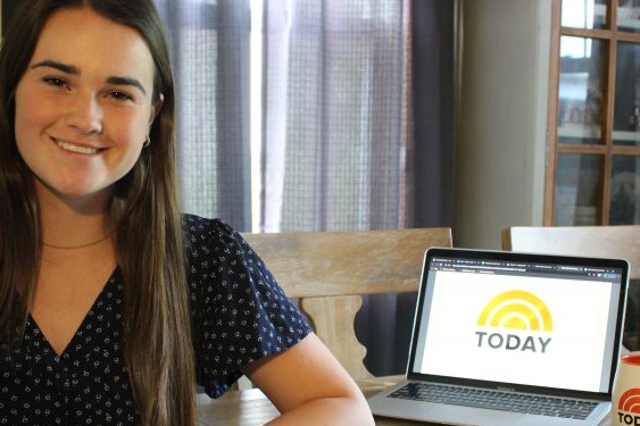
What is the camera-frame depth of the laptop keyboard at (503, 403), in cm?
125.9
